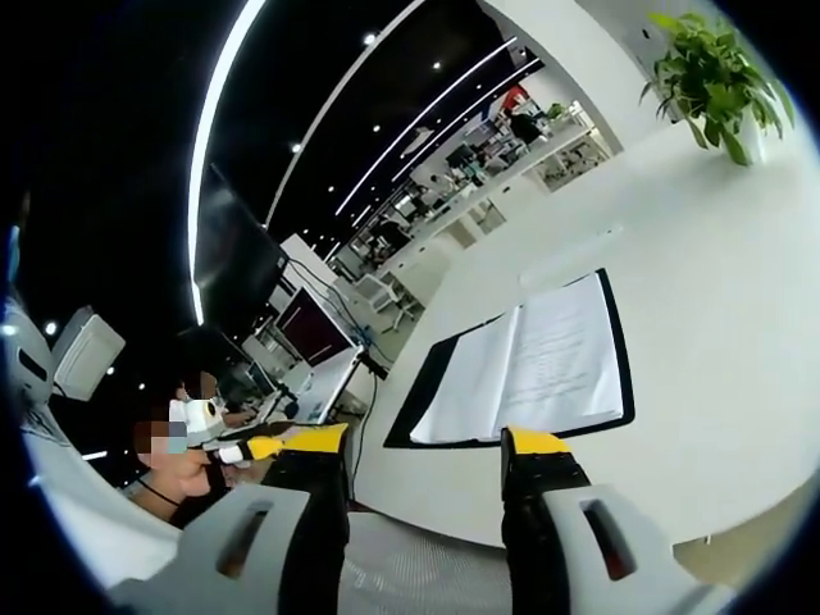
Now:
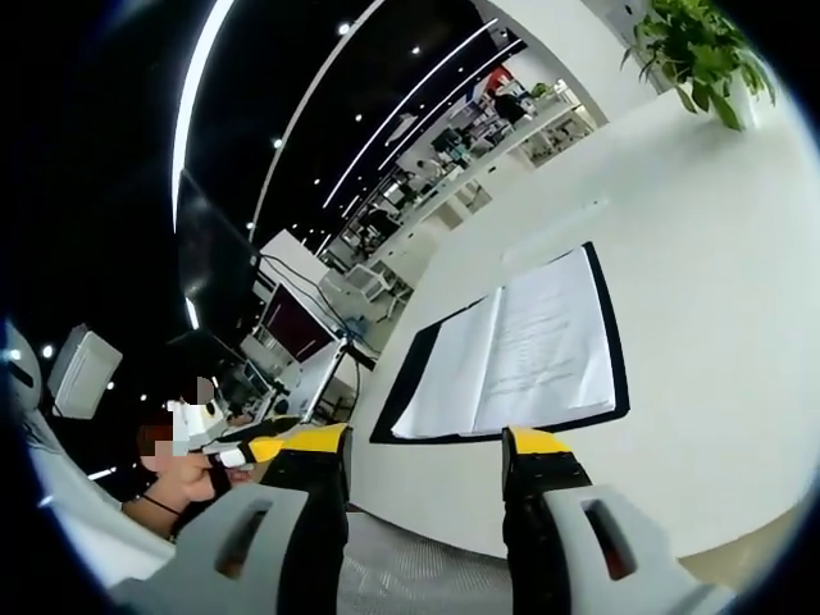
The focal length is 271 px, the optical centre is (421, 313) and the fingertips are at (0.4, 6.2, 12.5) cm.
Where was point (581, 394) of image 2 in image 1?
[593, 403]
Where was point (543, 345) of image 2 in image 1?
[560, 360]
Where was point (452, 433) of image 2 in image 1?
[471, 439]
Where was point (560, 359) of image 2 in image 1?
[575, 373]
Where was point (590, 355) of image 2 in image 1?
[602, 369]
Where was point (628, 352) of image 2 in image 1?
[634, 368]
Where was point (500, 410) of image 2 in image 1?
[518, 418]
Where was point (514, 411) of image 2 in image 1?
[532, 419]
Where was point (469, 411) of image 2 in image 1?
[488, 419]
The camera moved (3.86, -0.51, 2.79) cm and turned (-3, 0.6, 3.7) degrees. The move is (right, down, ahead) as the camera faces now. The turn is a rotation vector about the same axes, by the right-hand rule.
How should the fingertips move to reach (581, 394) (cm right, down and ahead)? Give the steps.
Match in image 1: (593, 403)
Lens distortion: too large to triangulate
Estimated depth ≈ 23.5 cm
Right of the camera ≈ 16.5 cm
Down from the camera ≈ 8.4 cm
From the fingertips = (right, down, depth) − fingertips = (16.5, 8.4, 23.5) − (0.4, 6.2, 12.5) = (16.1, 2.2, 11.0) cm
Between the fingers? no
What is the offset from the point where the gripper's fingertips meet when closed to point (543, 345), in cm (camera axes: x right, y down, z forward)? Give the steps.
Match in image 1: (560, 360)
Lens distortion: too large to triangulate
Estimated depth ≈ 33.0 cm
Right of the camera ≈ 16.1 cm
Down from the camera ≈ 4.2 cm
From the fingertips = (right, down, depth) − fingertips = (16.1, 4.2, 33.0) − (0.4, 6.2, 12.5) = (15.7, -2.0, 20.5) cm
Between the fingers? no
